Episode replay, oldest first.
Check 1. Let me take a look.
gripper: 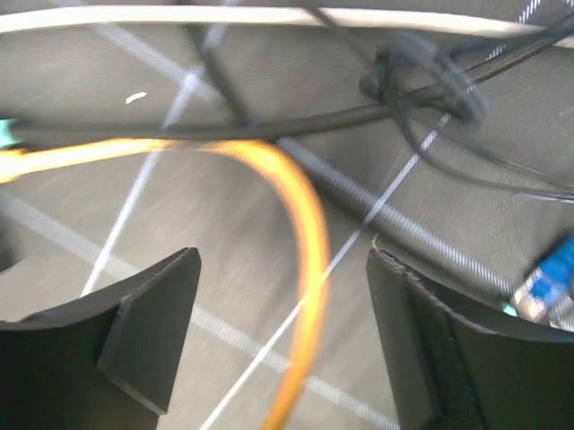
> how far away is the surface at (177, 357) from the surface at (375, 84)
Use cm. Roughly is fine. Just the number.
14
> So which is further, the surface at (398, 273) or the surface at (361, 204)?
surface at (361, 204)
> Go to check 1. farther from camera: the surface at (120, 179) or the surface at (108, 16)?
surface at (120, 179)
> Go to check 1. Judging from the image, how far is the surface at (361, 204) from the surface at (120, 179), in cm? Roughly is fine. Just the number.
12
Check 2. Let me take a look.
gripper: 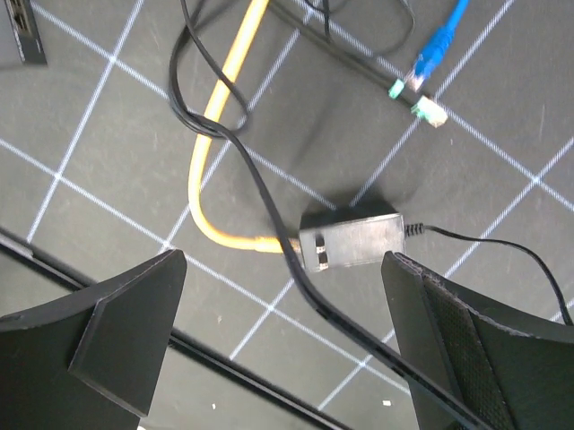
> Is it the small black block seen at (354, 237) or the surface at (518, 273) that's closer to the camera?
small black block seen at (354, 237)
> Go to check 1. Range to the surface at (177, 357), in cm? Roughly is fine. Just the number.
12
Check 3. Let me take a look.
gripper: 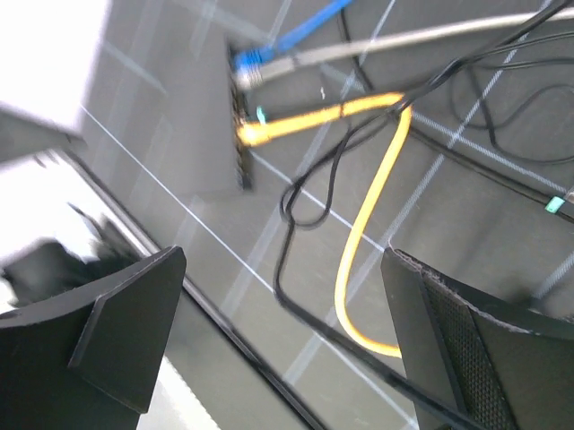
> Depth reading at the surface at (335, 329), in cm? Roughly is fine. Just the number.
33
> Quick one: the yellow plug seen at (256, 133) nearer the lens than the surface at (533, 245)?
No
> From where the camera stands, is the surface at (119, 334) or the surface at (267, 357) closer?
surface at (119, 334)
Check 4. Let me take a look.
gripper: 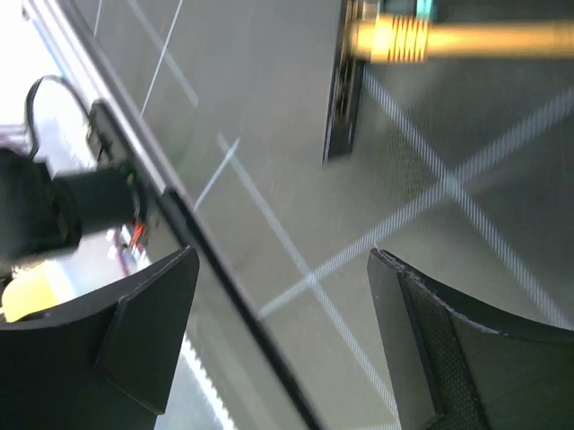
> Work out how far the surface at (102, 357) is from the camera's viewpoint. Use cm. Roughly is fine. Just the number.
8
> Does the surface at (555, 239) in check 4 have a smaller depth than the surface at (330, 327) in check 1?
Yes
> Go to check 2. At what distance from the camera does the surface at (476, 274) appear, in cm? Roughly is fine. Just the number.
30
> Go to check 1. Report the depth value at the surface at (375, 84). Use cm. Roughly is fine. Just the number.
15
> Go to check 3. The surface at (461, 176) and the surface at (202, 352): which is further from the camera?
surface at (202, 352)
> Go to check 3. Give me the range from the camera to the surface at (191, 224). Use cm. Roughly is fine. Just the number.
43
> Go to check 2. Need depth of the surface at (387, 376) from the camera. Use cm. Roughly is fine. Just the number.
34
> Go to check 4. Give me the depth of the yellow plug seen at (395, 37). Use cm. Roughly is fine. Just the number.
14
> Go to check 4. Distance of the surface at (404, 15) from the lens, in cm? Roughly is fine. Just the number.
14
